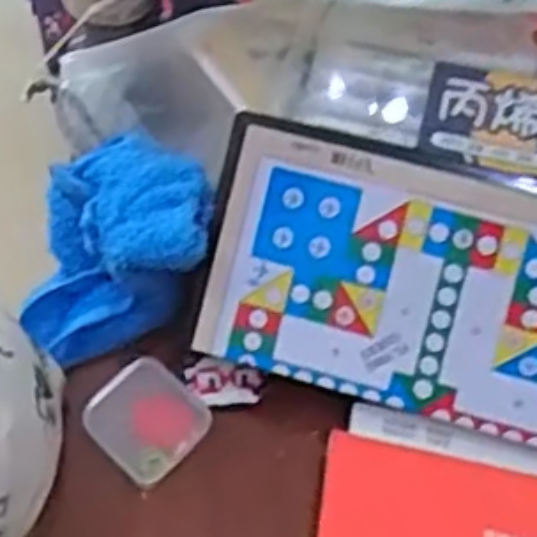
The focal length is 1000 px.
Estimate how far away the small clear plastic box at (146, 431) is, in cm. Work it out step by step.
Edges: (107, 382), (184, 459)
Real span ≈ 4.9 cm
Span in the image = √((184 − 107)² + (459 − 382)²) = 109 px
Distance = focal length × real span ÷ span in the image = 1000 × 4.9 ÷ 109 = 45.0 cm
